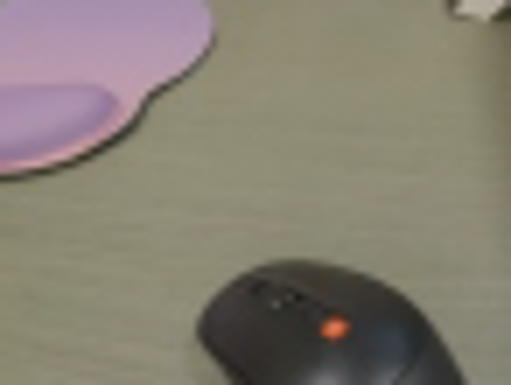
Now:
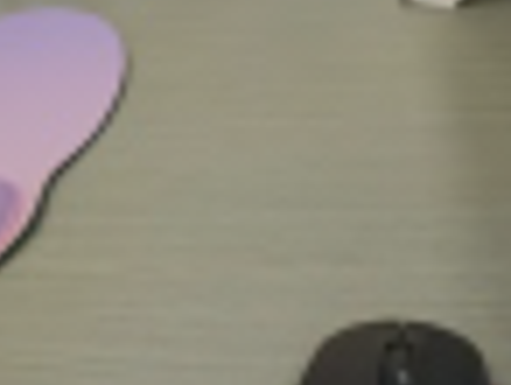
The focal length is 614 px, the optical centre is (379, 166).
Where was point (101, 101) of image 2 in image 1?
[194, 47]
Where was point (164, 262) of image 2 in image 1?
[252, 161]
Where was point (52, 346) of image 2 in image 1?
[146, 213]
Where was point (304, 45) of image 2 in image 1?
[367, 31]
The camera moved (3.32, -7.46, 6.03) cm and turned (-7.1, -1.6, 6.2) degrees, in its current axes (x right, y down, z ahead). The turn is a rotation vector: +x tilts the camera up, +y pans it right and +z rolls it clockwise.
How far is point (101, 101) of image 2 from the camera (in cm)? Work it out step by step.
In image 1: (194, 47)
Lens distortion: too large to triangulate
Estimated depth: about 31.3 cm
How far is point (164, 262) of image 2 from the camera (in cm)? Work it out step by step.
In image 1: (252, 161)
Lens distortion: too large to triangulate
Estimated depth: about 24.8 cm
